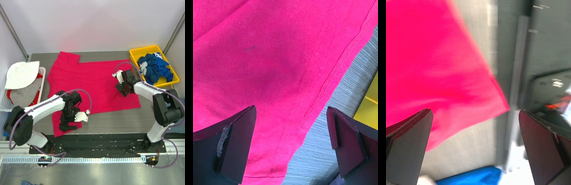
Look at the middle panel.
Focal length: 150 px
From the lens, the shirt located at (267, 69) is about 157 mm away.
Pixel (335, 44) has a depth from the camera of 172 mm.
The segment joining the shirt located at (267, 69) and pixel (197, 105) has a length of 76 mm.
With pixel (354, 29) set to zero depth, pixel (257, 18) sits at -37 mm.
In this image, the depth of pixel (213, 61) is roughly 138 mm.
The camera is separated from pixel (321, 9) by 151 mm.
